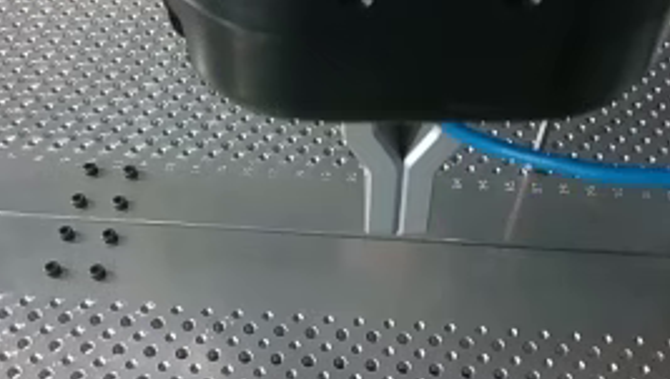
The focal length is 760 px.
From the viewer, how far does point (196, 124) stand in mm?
612

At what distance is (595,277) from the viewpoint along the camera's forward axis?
0.524m

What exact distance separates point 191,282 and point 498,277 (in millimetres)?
209

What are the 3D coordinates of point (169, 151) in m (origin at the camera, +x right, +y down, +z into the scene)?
(-0.129, -0.029, 0.593)

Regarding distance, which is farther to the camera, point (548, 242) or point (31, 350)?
point (548, 242)

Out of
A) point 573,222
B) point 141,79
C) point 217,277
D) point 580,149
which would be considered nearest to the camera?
point 217,277

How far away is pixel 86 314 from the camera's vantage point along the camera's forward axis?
1.638 ft

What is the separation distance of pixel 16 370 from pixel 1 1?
38.5 cm

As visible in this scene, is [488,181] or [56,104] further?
[56,104]

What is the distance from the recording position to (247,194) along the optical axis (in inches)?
22.30

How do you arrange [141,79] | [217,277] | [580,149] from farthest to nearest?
[141,79], [580,149], [217,277]

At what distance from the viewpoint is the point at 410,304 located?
1.665ft

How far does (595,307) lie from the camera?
0.508m

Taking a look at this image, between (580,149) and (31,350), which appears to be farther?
(580,149)

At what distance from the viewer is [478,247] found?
538 millimetres

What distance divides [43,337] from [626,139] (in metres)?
0.454

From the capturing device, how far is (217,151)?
59.3cm

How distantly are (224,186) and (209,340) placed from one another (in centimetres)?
12.8

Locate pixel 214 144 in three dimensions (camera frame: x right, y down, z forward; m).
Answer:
(-0.095, -0.036, 0.598)

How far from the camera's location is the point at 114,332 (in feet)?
1.619

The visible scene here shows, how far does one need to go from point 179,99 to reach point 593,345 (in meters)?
0.370

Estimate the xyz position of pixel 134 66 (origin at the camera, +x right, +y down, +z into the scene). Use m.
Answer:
(-0.172, -0.106, 0.655)
